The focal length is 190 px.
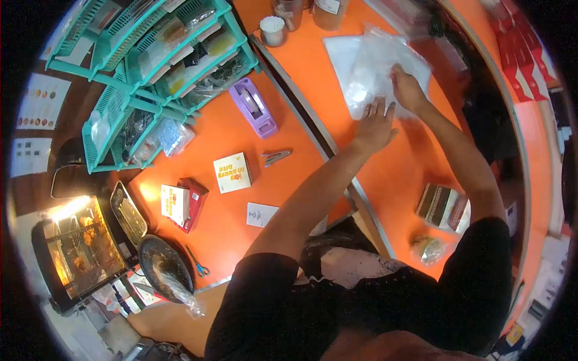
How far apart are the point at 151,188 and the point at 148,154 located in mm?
221

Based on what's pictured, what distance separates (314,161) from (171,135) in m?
0.506

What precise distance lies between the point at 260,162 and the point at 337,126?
0.914ft

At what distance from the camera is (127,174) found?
67.4 centimetres

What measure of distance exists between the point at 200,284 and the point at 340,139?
31.78 inches

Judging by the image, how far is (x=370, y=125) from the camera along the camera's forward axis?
15.48 inches

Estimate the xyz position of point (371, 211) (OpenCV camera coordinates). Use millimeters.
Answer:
(228, 88, 518)

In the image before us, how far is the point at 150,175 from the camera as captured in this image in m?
0.682

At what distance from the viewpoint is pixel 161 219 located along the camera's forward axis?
27.10 inches

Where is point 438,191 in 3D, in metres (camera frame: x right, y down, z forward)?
(0.418, 0.025, 0.419)

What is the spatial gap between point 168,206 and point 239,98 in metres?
0.427

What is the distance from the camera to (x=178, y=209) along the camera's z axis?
0.515m

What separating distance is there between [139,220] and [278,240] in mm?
858

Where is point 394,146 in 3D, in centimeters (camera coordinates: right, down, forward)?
(29.8, -10.9, 49.5)

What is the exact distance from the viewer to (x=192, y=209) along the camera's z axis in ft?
1.842

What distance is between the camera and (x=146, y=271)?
24.58 inches

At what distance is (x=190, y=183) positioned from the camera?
583 mm

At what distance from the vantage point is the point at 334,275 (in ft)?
0.969
